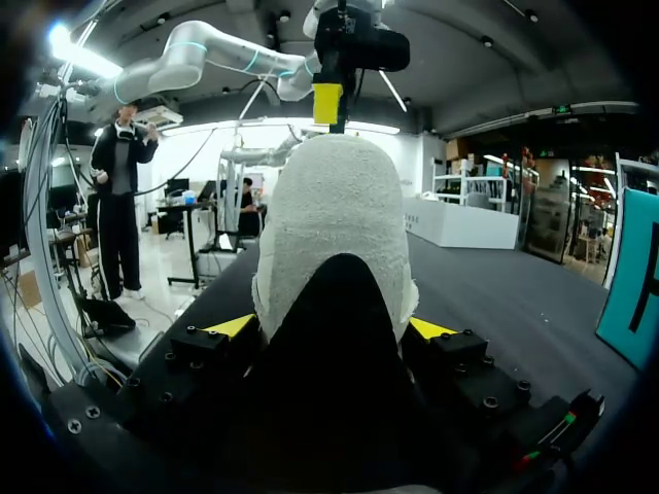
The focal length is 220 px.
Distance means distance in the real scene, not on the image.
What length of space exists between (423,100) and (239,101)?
4.260 metres

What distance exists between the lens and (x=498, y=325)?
143 mm

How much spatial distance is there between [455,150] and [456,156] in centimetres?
16.9

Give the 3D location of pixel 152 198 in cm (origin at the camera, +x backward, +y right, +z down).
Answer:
(-387.4, -428.7, -107.5)

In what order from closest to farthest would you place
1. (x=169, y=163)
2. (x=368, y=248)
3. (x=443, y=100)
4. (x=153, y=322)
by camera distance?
1. (x=368, y=248)
2. (x=153, y=322)
3. (x=443, y=100)
4. (x=169, y=163)

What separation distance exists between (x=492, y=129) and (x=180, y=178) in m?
6.739

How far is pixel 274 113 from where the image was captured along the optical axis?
418.4 centimetres

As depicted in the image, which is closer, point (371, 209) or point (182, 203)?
point (371, 209)

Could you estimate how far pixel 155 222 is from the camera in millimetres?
3599

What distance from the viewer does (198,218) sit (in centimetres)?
213.1

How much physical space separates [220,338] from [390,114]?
18.207 feet

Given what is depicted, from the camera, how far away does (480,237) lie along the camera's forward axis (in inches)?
17.62

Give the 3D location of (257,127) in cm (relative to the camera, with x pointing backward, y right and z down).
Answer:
(-438.2, -170.8, -270.0)

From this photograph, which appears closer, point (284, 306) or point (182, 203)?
point (284, 306)

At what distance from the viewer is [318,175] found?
0.082 metres

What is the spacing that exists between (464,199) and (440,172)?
159.5cm

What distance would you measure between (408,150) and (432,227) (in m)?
5.088

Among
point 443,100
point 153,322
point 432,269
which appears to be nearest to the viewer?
point 432,269

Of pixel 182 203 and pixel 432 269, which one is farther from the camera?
pixel 182 203

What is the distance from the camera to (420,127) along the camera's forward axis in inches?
178.37

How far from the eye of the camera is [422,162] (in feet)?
15.404

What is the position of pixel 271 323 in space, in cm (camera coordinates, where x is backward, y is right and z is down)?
(-8.0, -2.4, 3.2)

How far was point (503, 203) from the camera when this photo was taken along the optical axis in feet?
8.358
